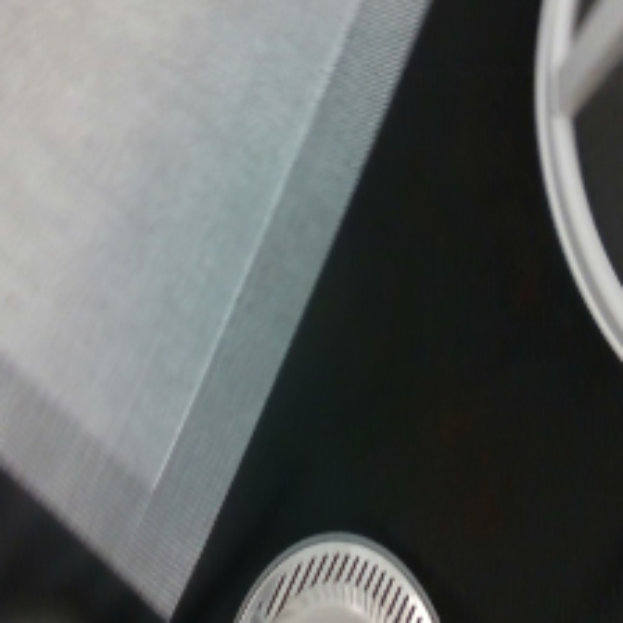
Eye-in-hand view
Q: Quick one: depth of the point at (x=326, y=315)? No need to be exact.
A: 46 cm
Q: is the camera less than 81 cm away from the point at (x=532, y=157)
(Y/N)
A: Y
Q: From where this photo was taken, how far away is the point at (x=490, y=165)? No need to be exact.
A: 47 cm
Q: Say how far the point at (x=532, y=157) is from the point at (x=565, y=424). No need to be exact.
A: 12 cm
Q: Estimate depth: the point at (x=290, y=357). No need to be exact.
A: 46 cm
